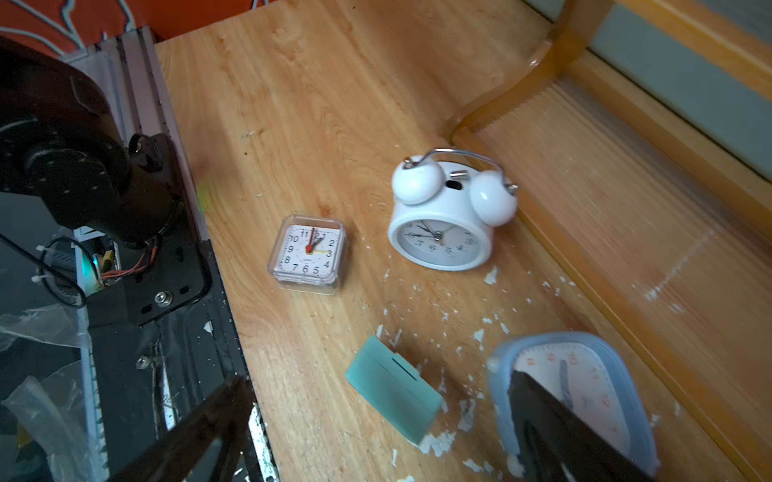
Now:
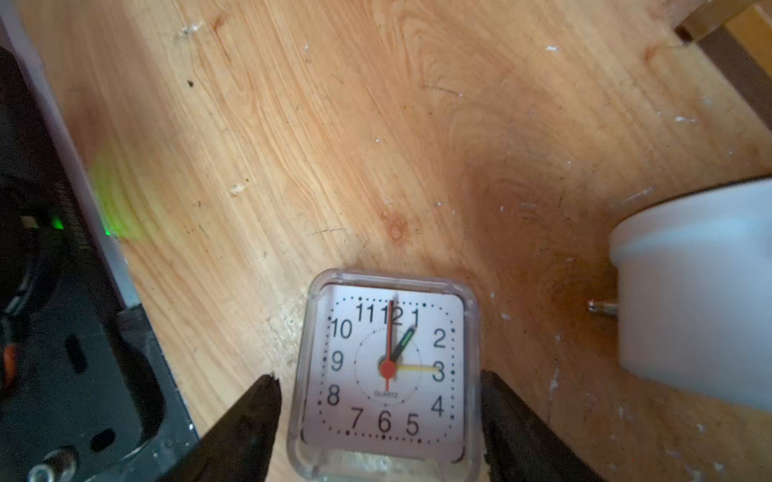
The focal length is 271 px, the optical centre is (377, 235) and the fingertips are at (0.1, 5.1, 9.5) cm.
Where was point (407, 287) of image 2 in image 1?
[322, 225]
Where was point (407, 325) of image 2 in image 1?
[319, 238]
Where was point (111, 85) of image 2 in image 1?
[212, 153]
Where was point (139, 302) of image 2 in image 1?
[209, 238]
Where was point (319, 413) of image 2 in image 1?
[280, 265]
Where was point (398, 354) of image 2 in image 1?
[313, 246]
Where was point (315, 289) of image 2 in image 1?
[284, 225]
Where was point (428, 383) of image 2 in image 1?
[324, 257]
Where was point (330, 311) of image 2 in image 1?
[290, 233]
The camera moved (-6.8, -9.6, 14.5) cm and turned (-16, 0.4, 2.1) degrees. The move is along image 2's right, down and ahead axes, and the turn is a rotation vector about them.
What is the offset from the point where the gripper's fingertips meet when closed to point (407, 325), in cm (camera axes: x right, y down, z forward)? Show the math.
In image 1: (319, 238)
Lens distortion: small
Without the rotation = (319, 238) rotated by (16, -0.4, -2.1) degrees = (314, 163)
Shift in y = 163 - 325 = -162 px
Pixels from centre = 163 - 235 = -72 px
Depth = (focal length × move down - pixels from centre × move ahead) / shift = (271 × (-9.6) - (-72) × 14.5) / (-162) = (-2601.6 - (-1044)) / (-162) = -1557.6 / (-162) = 9.6 cm
Right of the camera ≈ 1.1 cm
Down from the camera ≈ 3.0 cm
Offset = (right, down, depth) - fingertips = (1.1, 3.0, 9.6) - (0.1, 5.1, 9.5) = (1.0, -2.1, 0.1) cm
Between the fingers? no
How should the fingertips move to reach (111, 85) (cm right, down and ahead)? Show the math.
In image 1: (212, 153)
Lens distortion: small
Without the rotation = (212, 153) rotated by (16, -0.4, -2.1) degrees = (182, 67)
Shift in x = 182 - 111 = 71 px
Pixels from centre = 182 - 377 = -195 px
Depth = (focal length × move right - pixels from centre × move ahead) / shift = (271 × (-6.8) - (-195) × 14.5) / 71 = (-1842.8 - (-2827.5)) / 71 = 984.7 / 71 = 13.9 cm
Right of the camera ≈ -13.7 cm
Down from the camera ≈ -7.2 cm
Offset = (right, down, depth) - fingertips = (-13.7, -7.2, 13.9) - (0.1, 5.1, 9.5) = (-13.8, -12.3, 4.4) cm
Between the fingers? no
